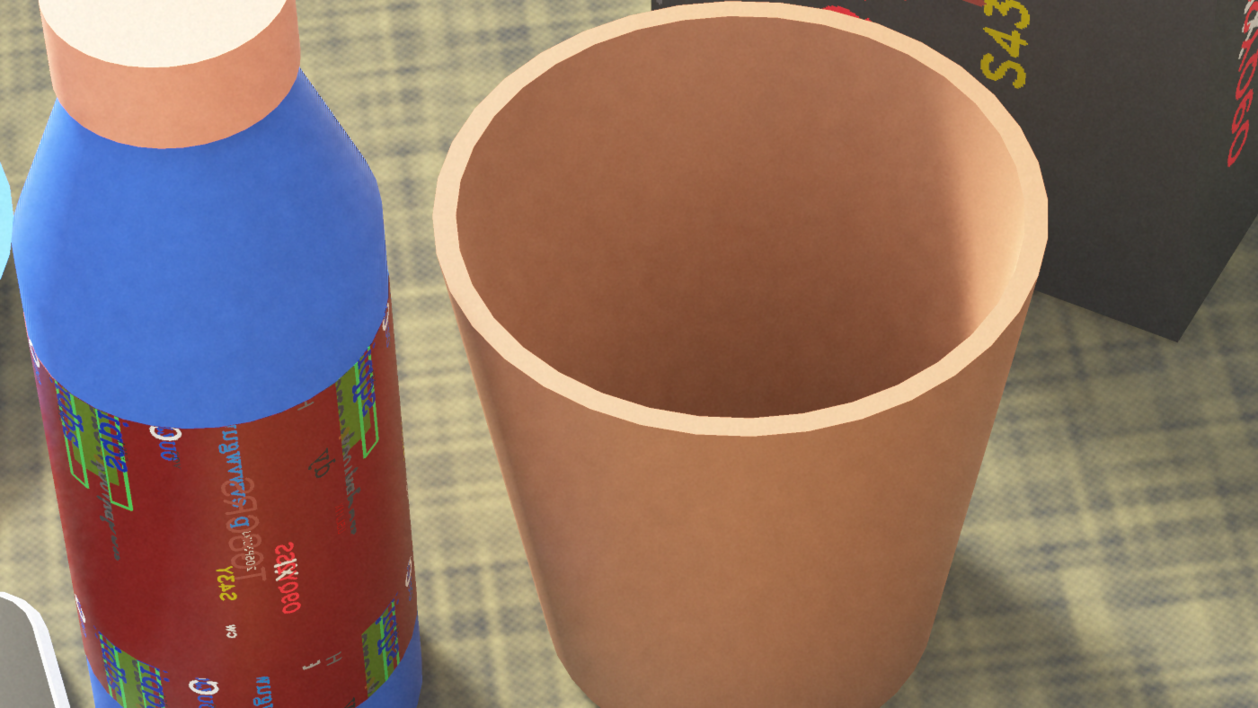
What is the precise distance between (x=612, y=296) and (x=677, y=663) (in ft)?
0.186

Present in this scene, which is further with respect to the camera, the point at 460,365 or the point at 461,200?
the point at 460,365

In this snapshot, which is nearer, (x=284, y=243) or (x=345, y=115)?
(x=284, y=243)

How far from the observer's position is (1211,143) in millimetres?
600

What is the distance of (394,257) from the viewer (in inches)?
25.22

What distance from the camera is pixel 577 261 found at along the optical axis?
57.4cm

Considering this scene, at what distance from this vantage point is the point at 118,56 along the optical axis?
47.9cm

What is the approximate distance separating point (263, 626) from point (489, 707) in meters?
0.051

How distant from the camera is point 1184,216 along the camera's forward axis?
0.605 meters

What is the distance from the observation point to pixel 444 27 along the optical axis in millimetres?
676

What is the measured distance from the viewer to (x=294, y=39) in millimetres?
492

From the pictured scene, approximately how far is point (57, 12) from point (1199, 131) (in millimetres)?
183

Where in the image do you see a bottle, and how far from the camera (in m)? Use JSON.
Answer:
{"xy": [217, 366], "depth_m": 0.503}

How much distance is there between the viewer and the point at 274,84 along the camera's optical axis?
48.9cm

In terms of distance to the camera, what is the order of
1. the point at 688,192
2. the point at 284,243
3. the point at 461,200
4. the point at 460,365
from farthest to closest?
the point at 460,365 > the point at 688,192 > the point at 461,200 > the point at 284,243

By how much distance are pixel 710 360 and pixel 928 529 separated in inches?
2.44

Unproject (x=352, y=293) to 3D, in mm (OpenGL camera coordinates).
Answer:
(-34, 7, -510)

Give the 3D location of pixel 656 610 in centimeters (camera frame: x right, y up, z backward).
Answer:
(0.4, -3.4, -54.6)
